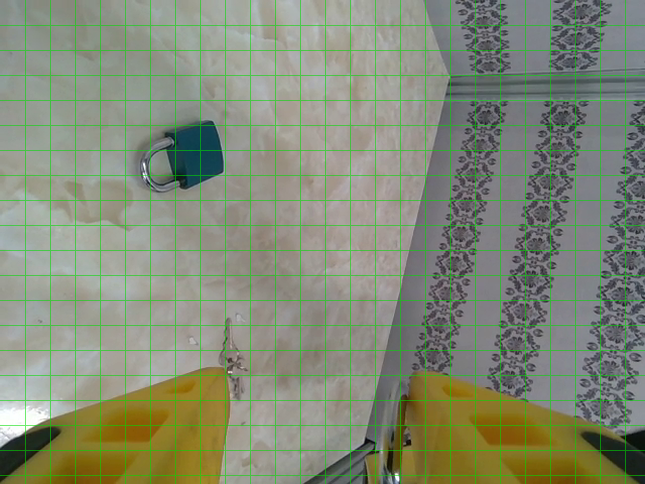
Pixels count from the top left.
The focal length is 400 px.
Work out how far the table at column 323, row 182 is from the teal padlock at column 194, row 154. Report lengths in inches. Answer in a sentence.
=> I'd say 7.6 inches.
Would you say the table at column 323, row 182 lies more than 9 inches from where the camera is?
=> yep
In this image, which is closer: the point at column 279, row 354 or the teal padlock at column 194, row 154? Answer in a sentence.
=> The nearer one is the teal padlock at column 194, row 154.
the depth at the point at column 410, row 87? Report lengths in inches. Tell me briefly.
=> Roughly 23.7 inches.
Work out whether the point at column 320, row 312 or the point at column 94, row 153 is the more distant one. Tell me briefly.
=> Probably the point at column 320, row 312.
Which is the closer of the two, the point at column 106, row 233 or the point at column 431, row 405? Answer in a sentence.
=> The point at column 431, row 405 is in front.
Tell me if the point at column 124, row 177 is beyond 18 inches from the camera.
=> nope
